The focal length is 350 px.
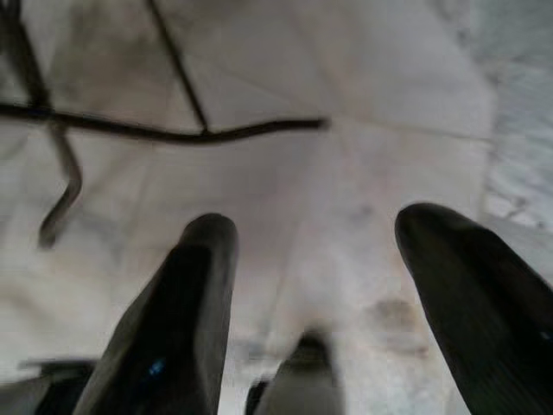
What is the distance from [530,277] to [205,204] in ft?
2.128

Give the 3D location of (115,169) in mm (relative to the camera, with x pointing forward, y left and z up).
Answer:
(755, 351, 74)

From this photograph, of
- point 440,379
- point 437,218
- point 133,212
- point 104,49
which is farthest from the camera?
point 104,49

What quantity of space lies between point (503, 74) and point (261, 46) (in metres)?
0.509

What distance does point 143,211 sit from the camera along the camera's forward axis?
702mm

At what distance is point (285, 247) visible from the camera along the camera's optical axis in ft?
2.116

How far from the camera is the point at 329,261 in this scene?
63.1 cm

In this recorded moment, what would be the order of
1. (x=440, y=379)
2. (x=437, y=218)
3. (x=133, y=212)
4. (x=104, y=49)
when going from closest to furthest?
(x=437, y=218)
(x=440, y=379)
(x=133, y=212)
(x=104, y=49)

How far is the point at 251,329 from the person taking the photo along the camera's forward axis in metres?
0.635

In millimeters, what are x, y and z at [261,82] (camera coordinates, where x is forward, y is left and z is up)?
(799, 36, 278)

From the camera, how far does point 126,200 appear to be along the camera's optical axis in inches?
28.30

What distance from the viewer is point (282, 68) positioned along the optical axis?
2.622 ft

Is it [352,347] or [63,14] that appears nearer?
[352,347]

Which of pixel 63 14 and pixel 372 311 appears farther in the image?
pixel 63 14

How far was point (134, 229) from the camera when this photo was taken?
69.3cm

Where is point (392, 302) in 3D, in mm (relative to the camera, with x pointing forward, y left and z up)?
(607, -201, -171)

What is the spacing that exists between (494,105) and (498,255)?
70.0cm

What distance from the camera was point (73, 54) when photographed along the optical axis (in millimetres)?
835

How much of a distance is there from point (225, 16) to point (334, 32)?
0.876 ft

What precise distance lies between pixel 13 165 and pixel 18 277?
26.7 centimetres

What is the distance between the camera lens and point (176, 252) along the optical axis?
0.074 meters

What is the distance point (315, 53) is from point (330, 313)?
566 mm

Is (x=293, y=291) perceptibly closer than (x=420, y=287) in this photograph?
No
